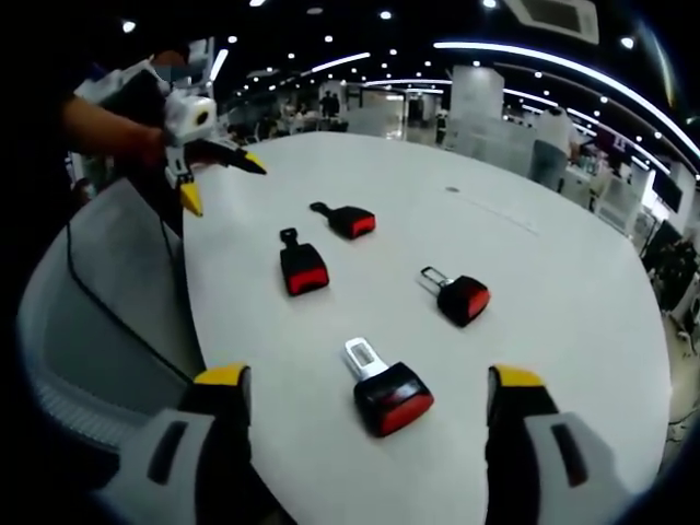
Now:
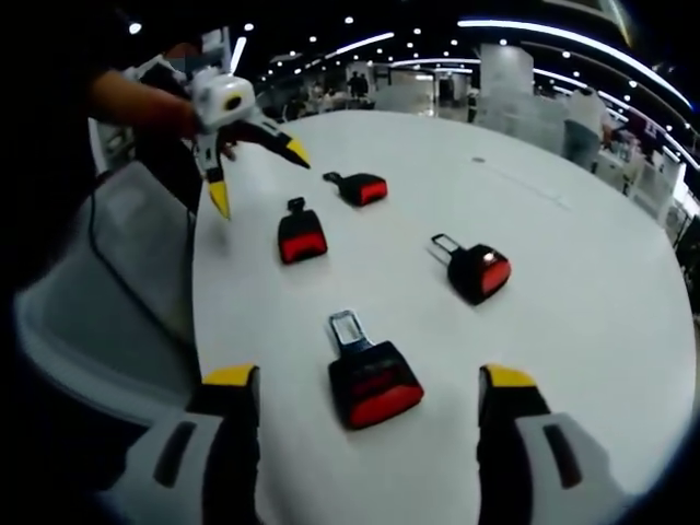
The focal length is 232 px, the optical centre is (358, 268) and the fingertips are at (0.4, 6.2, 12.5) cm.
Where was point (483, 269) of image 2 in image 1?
[469, 297]
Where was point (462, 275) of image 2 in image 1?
[450, 302]
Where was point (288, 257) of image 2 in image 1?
[294, 290]
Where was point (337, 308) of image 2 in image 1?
[349, 336]
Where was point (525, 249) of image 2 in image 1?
[502, 275]
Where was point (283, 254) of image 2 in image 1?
[290, 287]
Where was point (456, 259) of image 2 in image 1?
[444, 290]
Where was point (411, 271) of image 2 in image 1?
[406, 301]
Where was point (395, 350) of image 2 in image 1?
[407, 368]
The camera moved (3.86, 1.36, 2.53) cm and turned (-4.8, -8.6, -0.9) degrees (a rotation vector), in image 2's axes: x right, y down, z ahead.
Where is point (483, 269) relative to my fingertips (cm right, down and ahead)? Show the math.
Match in image 1: (469, 297)
Lens distortion: small
Without the rotation = (469, 297) rotated by (4.8, 8.6, 0.9) degrees = (514, 281)
Parallax in x = 514 - 483 = 31 px
Pixels from centre = 514 - 358 = 156 px
Depth = (focal length * move right - pixels from centre * move ahead) / parallax = (232 * 3.86 - 156 * 2.53) / 31 = (895.52 - 394.68) / 31 = 500.84 / 31 = 16.2 cm
Right of the camera ~ 9.8 cm
Down from the camera ~ 0.1 cm
Offset = (right, down, depth) - fingertips = (9.8, 0.1, 16.2) - (0.4, 6.2, 12.5) = (9.4, -6.1, 3.7) cm
Between the fingers? no
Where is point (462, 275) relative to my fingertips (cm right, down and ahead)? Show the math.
Match in image 1: (450, 302)
Lens distortion: small
Without the rotation = (450, 302) rotated by (4.8, 8.6, 0.9) degrees = (492, 286)
Parallax in x = 492 - 462 = 30 px
Pixels from centre = 492 - 358 = 134 px
Depth = (focal length * move right - pixels from centre * move ahead) / parallax = (232 * 3.86 - 134 * 2.53) / 30 = (895.52 - 339.02) / 30 = 556.5 / 30 = 18.6 cm
Right of the camera ~ 9.0 cm
Down from the camera ~ 0.5 cm
Offset = (right, down, depth) - fingertips = (9.0, 0.5, 18.6) - (0.4, 6.2, 12.5) = (8.6, -5.7, 6.1) cm
Between the fingers? no
